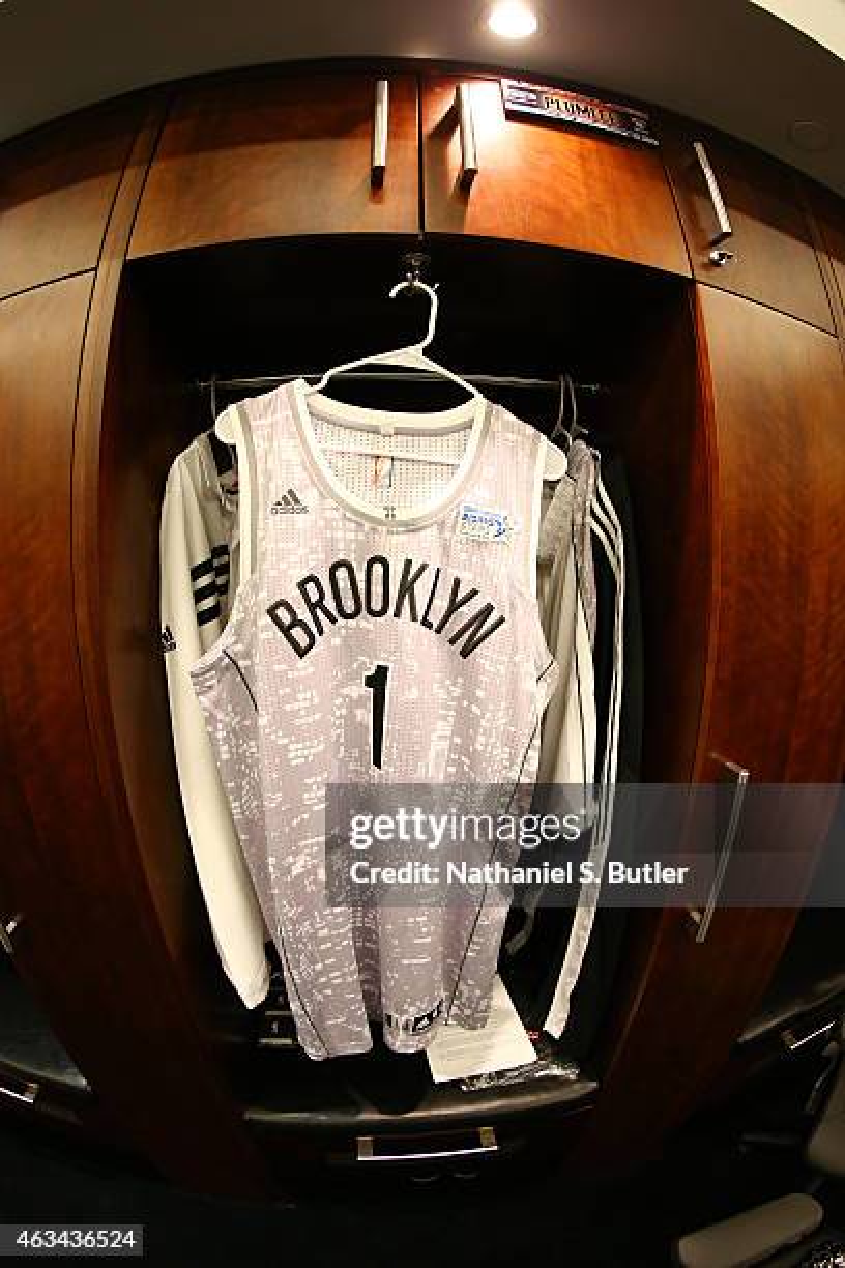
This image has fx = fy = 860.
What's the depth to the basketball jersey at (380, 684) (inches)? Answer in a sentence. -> The estimated depth of the basketball jersey at (380, 684) from the camera is 43.5 inches.
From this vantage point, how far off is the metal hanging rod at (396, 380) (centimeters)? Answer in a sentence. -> In this image, the depth of the metal hanging rod at (396, 380) is roughly 121.6 centimeters.
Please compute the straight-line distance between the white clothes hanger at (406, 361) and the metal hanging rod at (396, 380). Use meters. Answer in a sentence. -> The distance separating the white clothes hanger at (406, 361) and the metal hanging rod at (396, 380) is roughly 0.152 meters.
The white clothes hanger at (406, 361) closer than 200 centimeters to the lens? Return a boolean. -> true
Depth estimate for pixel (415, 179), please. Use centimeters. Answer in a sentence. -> Along the camera's viewing axis, pixel (415, 179) is 102.4 centimeters out.
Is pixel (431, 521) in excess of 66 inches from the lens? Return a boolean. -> false
